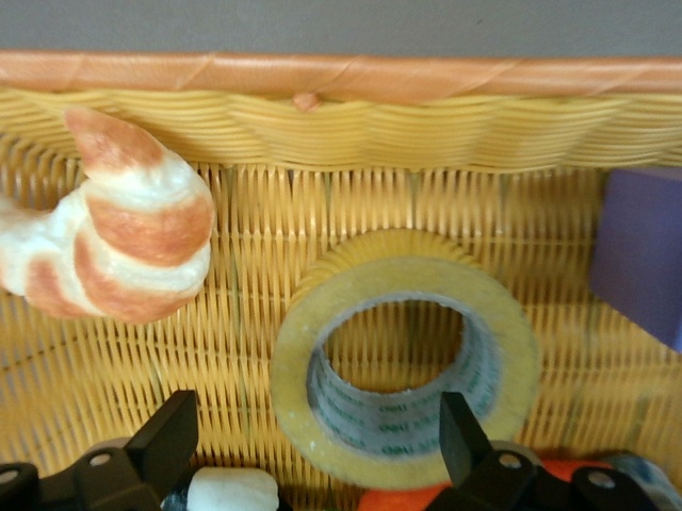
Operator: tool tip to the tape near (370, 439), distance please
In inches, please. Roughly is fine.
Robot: Roughly 2 in.
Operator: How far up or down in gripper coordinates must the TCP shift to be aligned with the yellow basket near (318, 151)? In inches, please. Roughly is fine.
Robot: Up by 4 in.
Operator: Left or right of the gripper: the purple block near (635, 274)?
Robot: Right.
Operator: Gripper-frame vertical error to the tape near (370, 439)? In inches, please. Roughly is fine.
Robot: Down by 1 in.
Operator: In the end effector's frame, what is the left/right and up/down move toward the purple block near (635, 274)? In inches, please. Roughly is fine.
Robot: Right by 5 in / up by 2 in.
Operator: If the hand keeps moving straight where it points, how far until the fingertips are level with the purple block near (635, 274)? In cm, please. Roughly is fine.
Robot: Roughly 1 cm.
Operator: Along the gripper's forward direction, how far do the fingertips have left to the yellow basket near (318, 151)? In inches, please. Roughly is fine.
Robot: Roughly 1 in.
